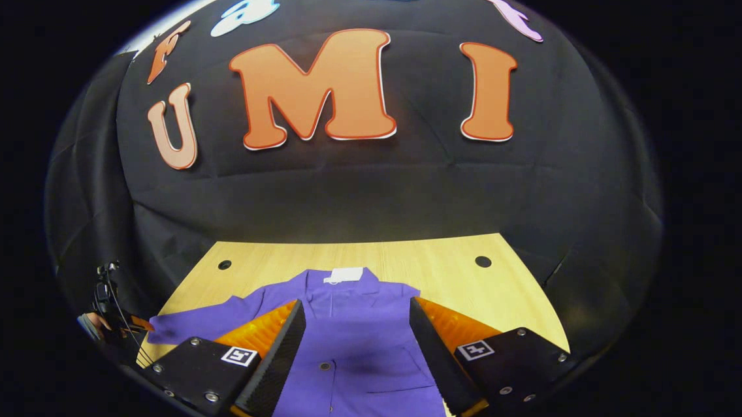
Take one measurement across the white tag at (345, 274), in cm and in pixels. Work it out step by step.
Actual size ≈ 9.1 cm
Edge pixels: (328, 276), (362, 273)
Size in the image = √((362 - 328)² + (276 - 273)²) = 34 px
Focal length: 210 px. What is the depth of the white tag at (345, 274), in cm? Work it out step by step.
Distance = focal length × actual size / size in the image = 210 × 9.1 / 34 = 56.2 cm
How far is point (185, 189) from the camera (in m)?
0.550
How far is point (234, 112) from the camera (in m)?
0.388
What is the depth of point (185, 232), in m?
0.688
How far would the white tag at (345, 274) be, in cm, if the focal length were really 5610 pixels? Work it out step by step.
Distance = focal length × actual size / size in the image = 5610 × 9.1 / 34 = 1501.5 cm
